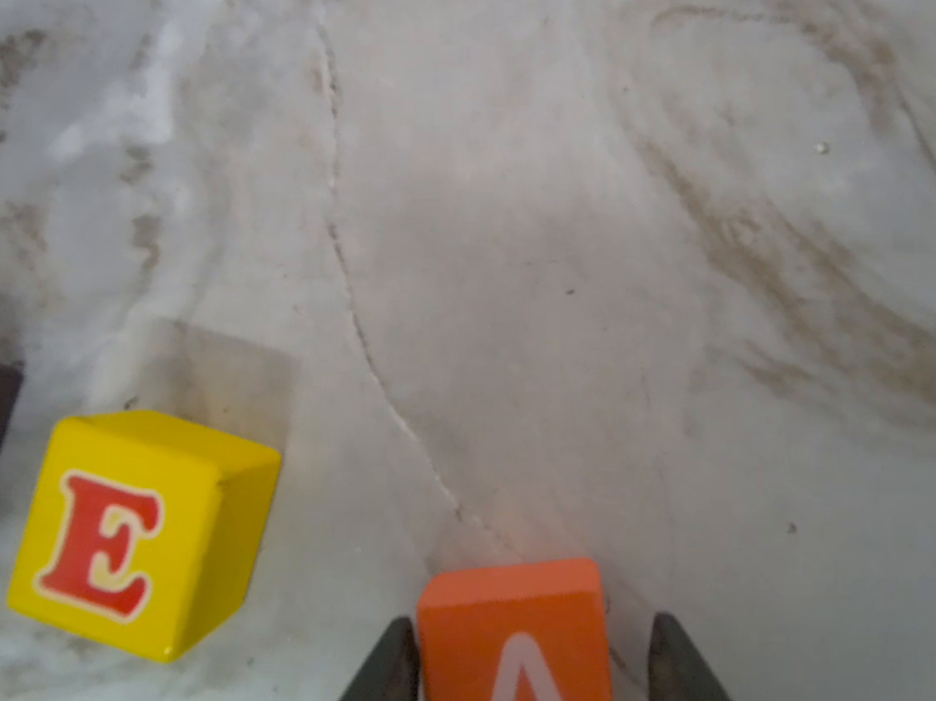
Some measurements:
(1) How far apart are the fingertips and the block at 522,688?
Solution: 11 mm
